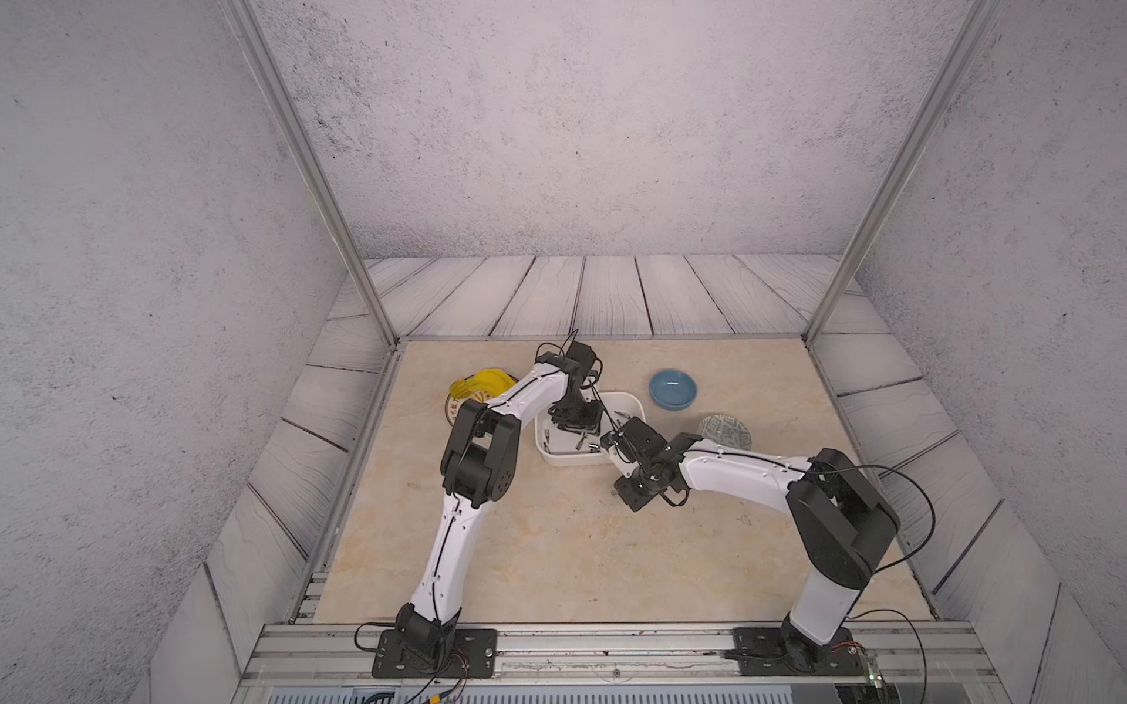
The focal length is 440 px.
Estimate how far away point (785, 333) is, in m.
1.273
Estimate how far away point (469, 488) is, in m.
0.623
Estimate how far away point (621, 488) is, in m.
0.813
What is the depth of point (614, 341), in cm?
123.7
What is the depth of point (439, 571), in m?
0.637
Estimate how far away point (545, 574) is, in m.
0.832
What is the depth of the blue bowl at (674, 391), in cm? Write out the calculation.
Edges: (650, 391), (697, 391)
Real size ~ 11.5 cm
Apparent size = 697 - 650 = 47 px
Distance = focal length * real size / apparent size = 440 * 11.5 / 47 = 107.7 cm
